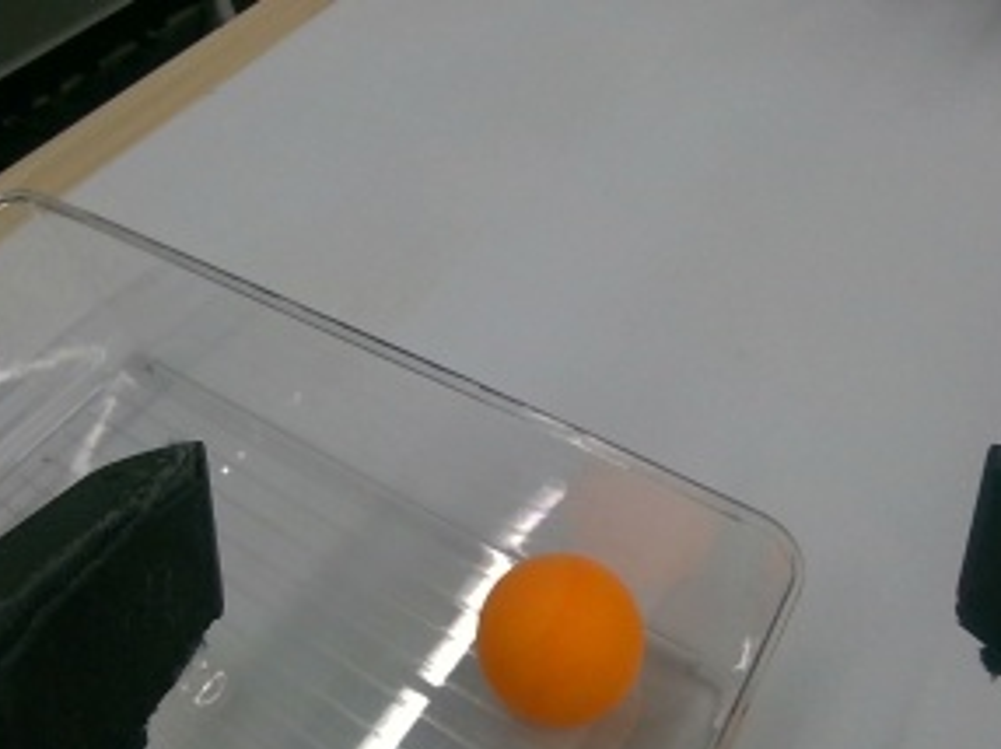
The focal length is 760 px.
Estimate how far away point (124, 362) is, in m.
0.31
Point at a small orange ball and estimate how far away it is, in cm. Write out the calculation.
Location: (561, 638)
Opposite edges: (560, 554), (560, 726)
Span in the image = 726 − 554 = 172 px
Actual span ≈ 3.9 cm
Distance = focal length × actual span ÷ span in the image = 760 × 3.9 ÷ 172 = 17.2 cm
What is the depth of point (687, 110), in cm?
36.2
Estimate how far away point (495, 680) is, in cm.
17.7
